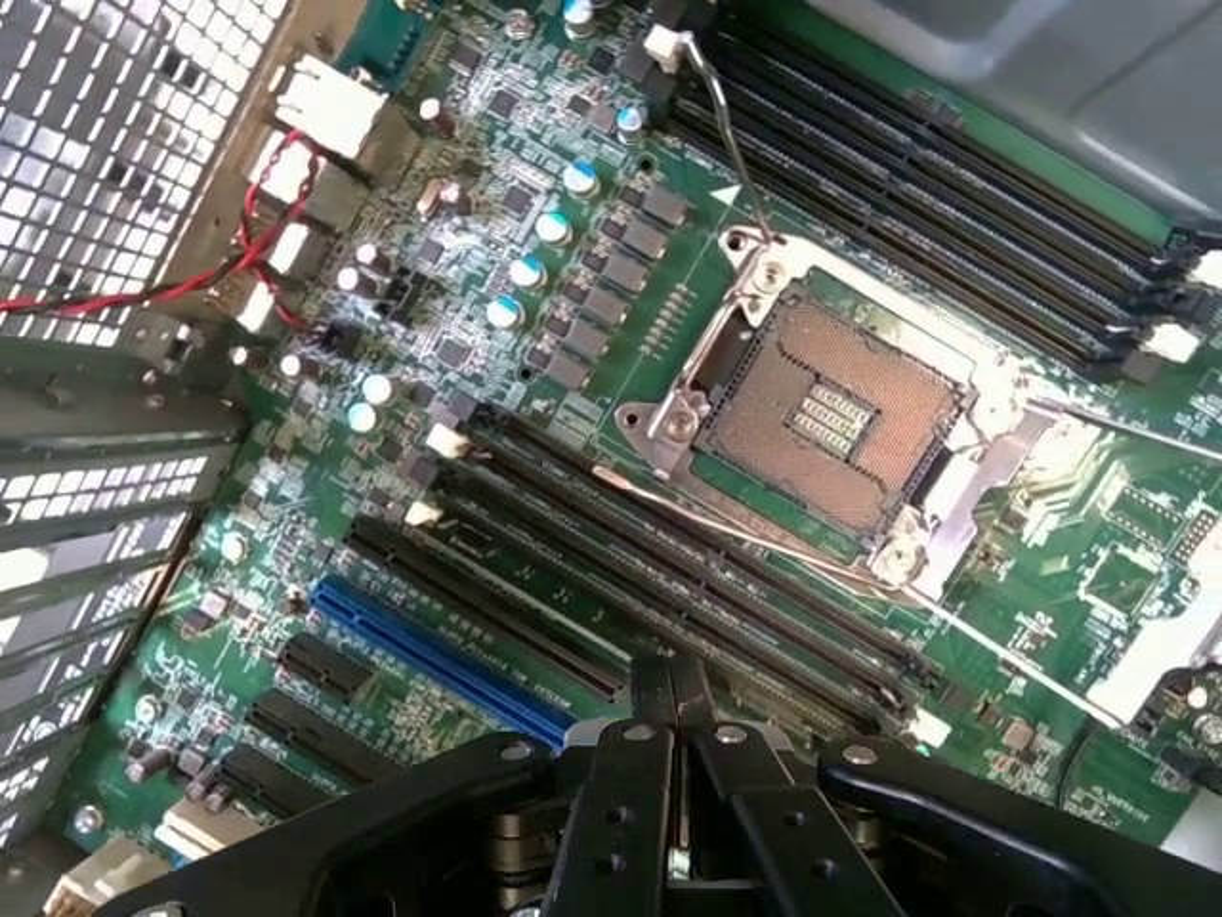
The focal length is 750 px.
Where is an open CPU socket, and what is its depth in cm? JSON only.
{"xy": [829, 404], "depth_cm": 20.7}
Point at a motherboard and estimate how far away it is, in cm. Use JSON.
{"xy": [478, 247], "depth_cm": 21.2}
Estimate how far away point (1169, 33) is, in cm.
14.8
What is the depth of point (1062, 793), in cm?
20.9
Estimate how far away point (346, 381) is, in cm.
21.8
